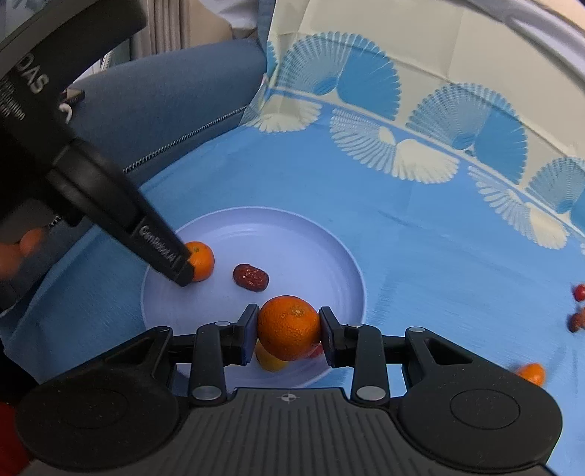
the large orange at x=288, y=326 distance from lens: 0.12 meters
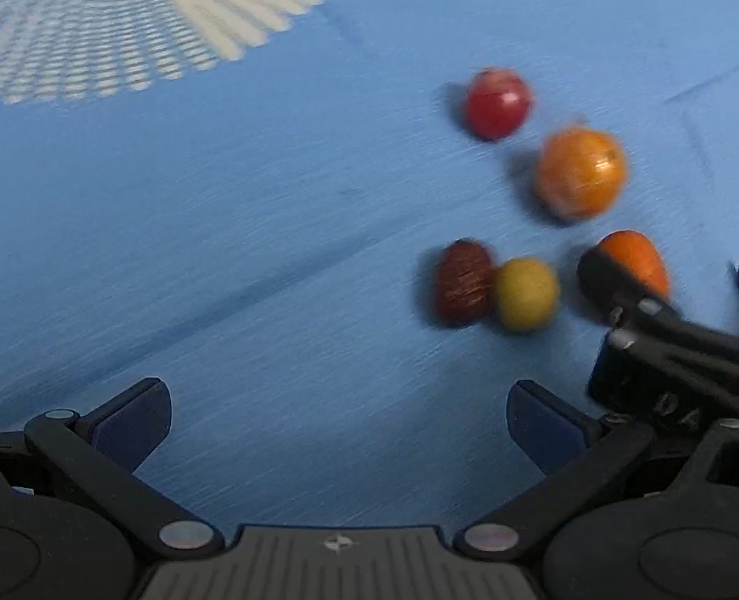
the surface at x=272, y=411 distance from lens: 0.16 meters
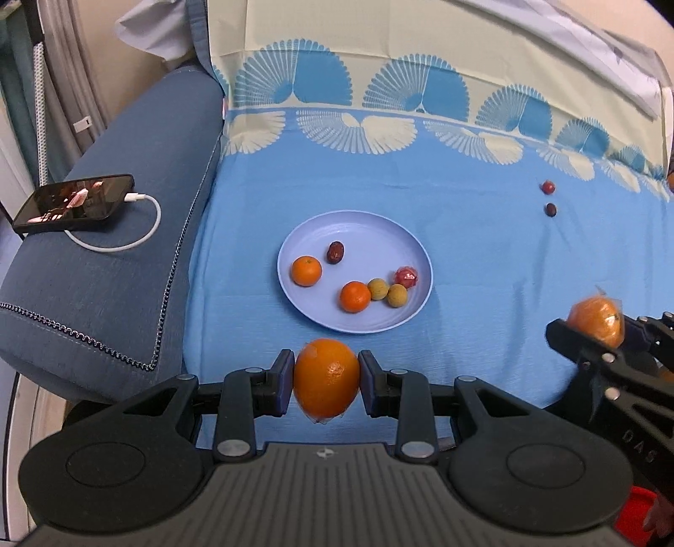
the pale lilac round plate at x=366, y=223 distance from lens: 0.46 meters
